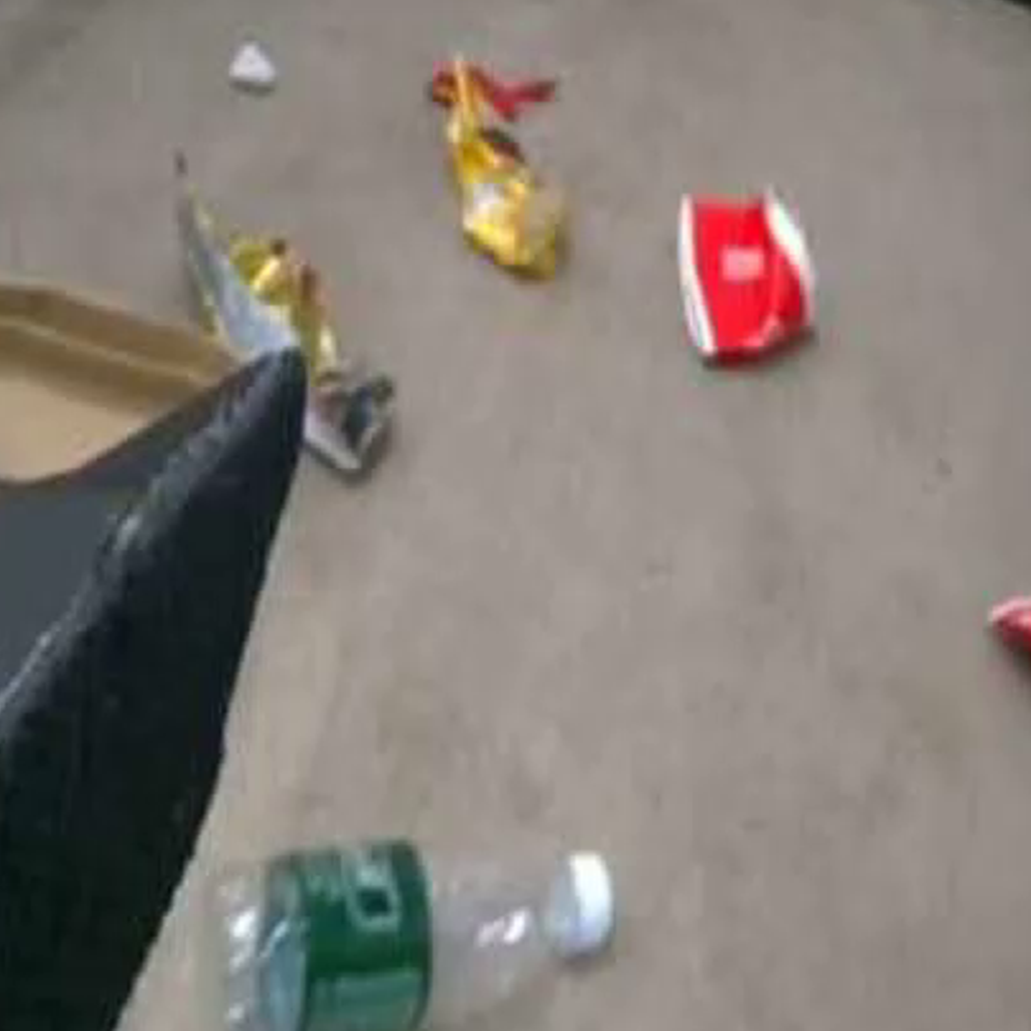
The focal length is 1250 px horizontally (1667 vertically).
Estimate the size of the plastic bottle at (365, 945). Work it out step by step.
Physical span ~ 16.4 cm
Edges: (226, 971), (612, 901)
Span in the image = sqrt((612 - 226)**2 + (971 - 901)**2) = 392 px
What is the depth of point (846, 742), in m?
0.69
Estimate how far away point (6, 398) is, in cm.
65.1
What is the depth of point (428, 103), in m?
1.05
